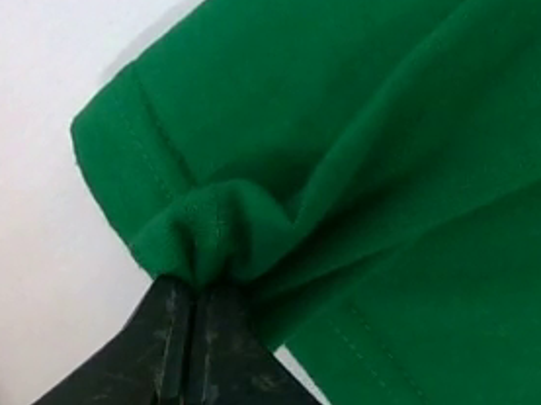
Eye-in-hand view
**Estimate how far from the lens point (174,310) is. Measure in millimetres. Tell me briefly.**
The estimated depth of point (174,310) from the camera is 117 millimetres.

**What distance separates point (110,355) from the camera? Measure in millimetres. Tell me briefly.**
From the lens, point (110,355) is about 98 millimetres away.

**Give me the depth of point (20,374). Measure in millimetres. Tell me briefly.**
Relative to the camera, point (20,374) sits at a depth of 218 millimetres.

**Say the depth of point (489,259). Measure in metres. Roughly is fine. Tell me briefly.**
The distance from the camera to point (489,259) is 0.15 metres.

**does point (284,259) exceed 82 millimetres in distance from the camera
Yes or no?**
Yes.

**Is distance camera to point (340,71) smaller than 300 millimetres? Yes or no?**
Yes.

